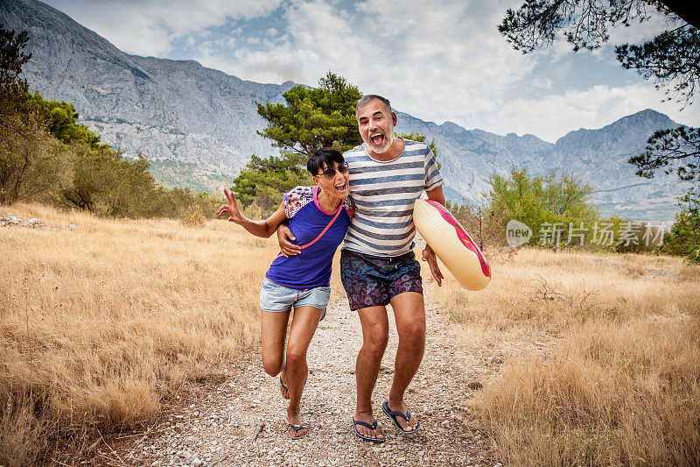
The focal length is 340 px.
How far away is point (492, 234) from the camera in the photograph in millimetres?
12062

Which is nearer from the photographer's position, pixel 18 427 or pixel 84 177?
pixel 18 427

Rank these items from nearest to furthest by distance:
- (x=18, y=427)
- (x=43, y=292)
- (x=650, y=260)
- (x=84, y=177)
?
(x=18, y=427)
(x=43, y=292)
(x=84, y=177)
(x=650, y=260)

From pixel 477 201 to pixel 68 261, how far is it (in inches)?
466

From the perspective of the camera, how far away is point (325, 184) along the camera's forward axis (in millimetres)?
2748

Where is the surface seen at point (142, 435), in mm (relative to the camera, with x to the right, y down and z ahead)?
(-1653, 1608, 2691)

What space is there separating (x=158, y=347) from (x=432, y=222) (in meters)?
3.51

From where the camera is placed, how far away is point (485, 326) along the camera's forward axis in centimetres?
577

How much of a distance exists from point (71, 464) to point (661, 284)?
1360 cm

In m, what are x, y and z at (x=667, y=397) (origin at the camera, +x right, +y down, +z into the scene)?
(2.74, 1.41, 2.92)

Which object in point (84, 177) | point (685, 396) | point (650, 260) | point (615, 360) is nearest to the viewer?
point (685, 396)

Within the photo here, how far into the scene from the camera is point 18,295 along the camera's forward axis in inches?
182

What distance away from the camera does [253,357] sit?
4469 millimetres

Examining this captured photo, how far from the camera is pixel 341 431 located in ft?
9.57

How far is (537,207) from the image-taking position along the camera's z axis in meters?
26.1

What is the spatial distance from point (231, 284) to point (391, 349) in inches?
138

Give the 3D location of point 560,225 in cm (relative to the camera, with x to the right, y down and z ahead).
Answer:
(1642, -61, 2641)

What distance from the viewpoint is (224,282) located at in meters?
6.77

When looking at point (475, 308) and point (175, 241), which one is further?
point (175, 241)

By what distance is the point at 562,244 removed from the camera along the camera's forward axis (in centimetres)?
2528

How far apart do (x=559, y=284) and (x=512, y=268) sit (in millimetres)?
3632

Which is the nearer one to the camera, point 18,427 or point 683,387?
point 18,427

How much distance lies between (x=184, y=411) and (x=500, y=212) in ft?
39.6
